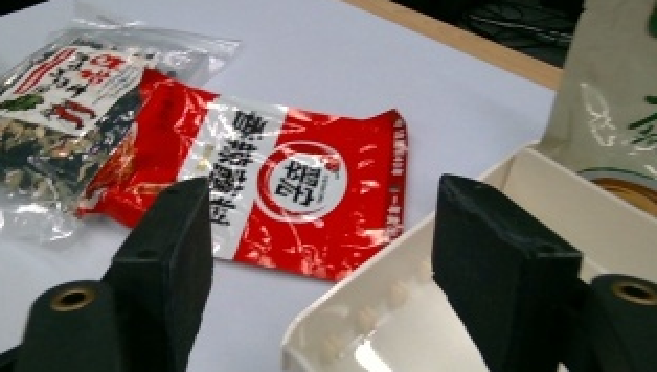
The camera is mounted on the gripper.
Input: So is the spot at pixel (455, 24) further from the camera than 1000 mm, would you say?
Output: Yes
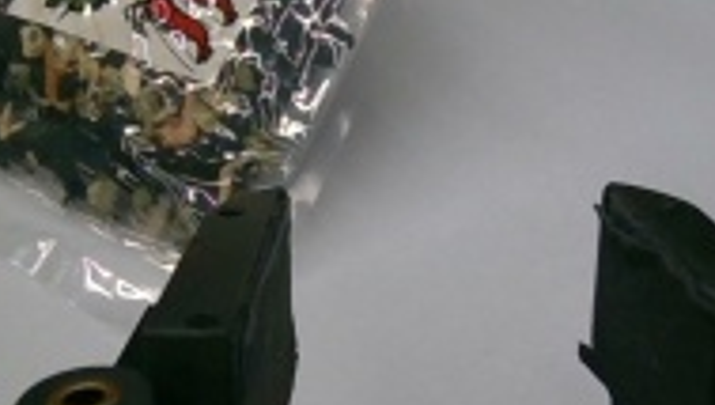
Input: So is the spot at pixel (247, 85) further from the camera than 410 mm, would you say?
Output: No
